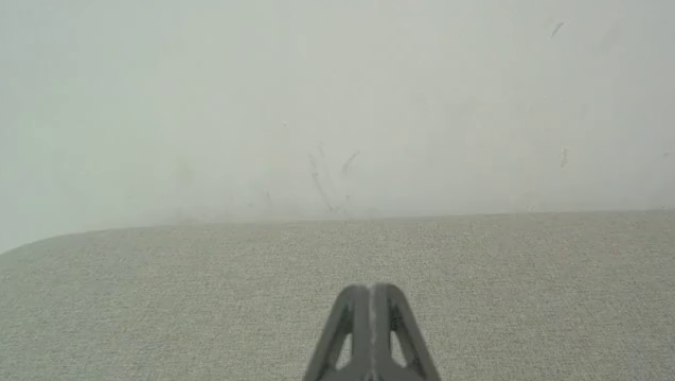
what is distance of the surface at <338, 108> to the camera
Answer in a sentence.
It's 53.1 cm away.

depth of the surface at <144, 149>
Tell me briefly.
57.5 cm or so.

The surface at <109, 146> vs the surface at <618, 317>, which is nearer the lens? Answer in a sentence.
I'd say the surface at <618, 317>.

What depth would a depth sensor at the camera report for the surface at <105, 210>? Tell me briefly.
61.8 cm from the camera.

